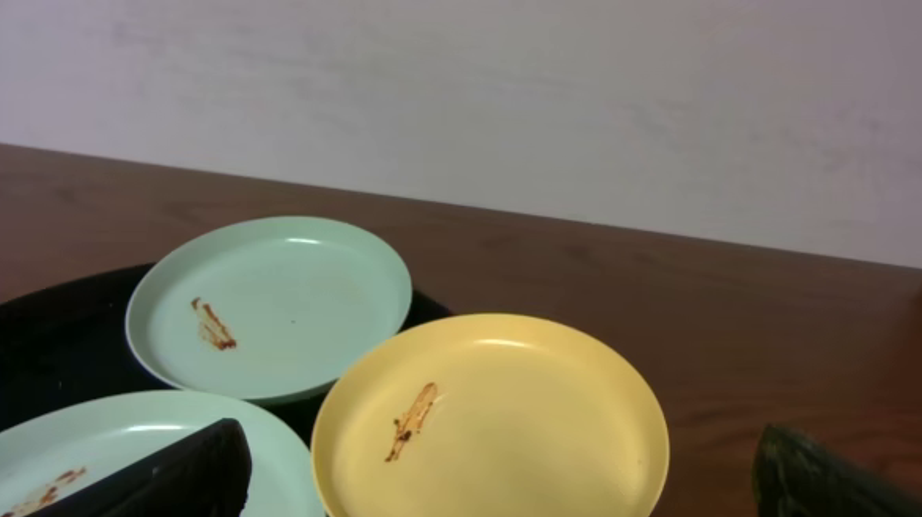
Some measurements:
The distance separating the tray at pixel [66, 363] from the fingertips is 34.1cm.
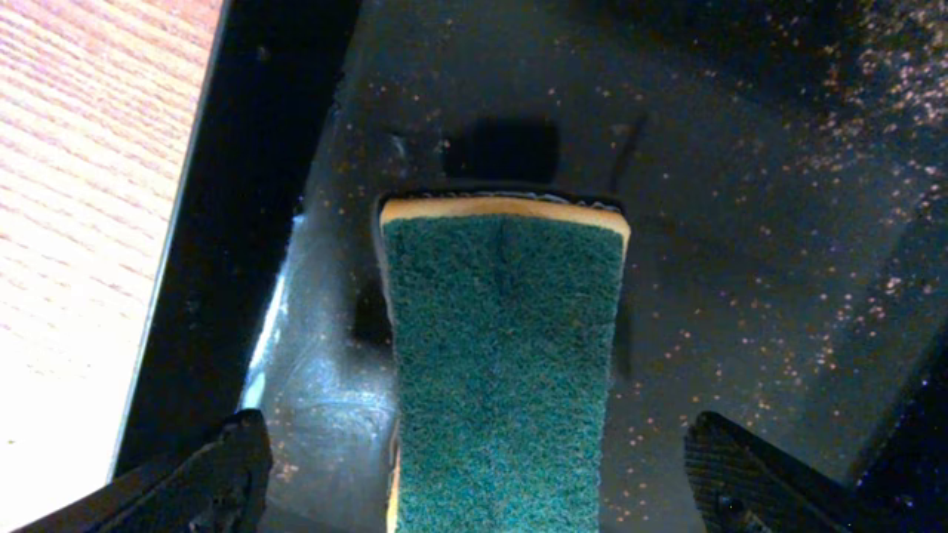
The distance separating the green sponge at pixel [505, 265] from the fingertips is 3.5cm.
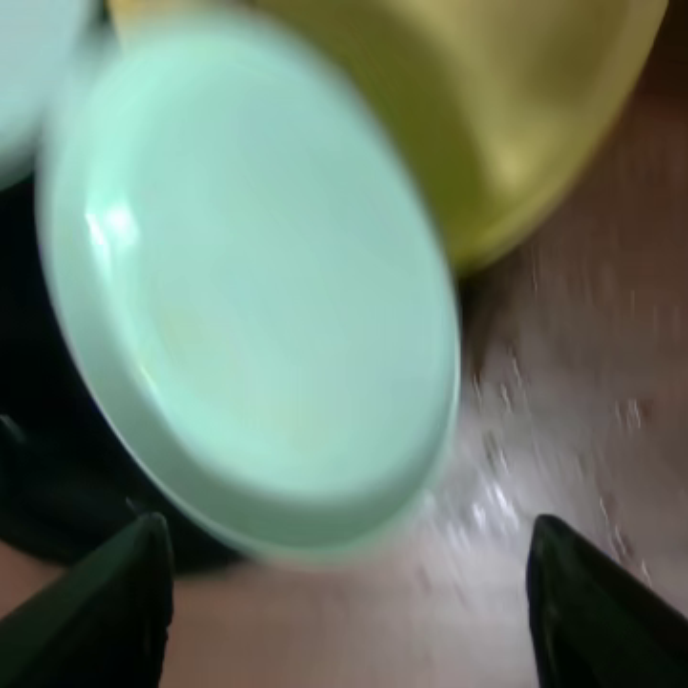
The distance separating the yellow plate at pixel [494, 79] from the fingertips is 15.9cm.
